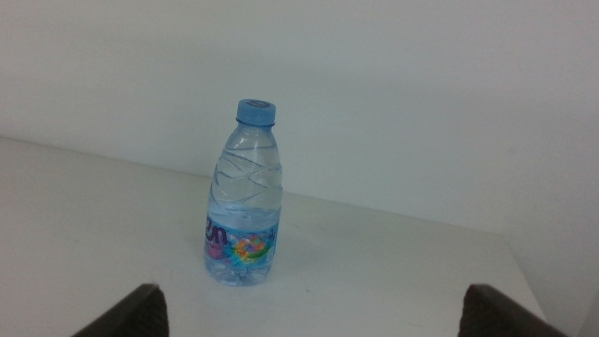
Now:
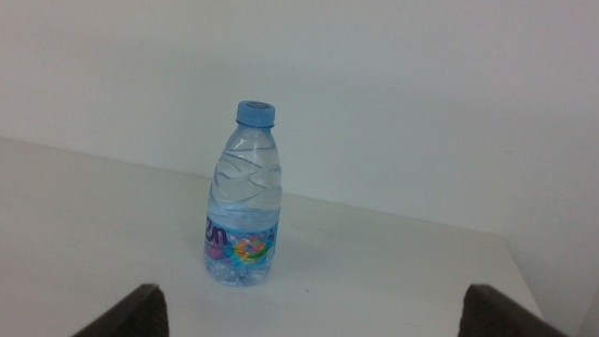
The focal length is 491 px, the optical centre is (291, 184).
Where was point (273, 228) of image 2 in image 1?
[273, 228]
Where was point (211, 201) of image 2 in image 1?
[211, 200]
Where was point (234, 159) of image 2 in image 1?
[234, 158]
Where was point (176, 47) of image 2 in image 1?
[176, 44]
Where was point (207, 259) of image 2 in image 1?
[207, 258]
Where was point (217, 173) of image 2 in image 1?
[218, 172]
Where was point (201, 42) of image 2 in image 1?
[201, 40]
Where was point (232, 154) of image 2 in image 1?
[232, 153]
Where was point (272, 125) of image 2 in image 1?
[272, 124]
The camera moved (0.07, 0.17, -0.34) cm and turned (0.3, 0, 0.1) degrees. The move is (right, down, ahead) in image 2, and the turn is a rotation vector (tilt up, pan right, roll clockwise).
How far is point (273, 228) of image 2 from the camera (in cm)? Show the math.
Match in image 1: (273, 228)
Lens distortion: small
Corrected for the turn = (273, 228) rotated by (-0.3, 0, -0.1) degrees = (273, 231)
Disparity in y = 231 − 228 = 3 px, too small to triangulate
Estimated depth ≈ 44.4 cm
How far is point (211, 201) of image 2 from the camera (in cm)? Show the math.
Match in image 1: (211, 200)
Lens distortion: small
Corrected for the turn = (211, 200) rotated by (-0.3, 0, -0.1) degrees = (211, 203)
Disparity in y = 203 − 201 = 2 px, too small to triangulate
Estimated depth ≈ 43.7 cm
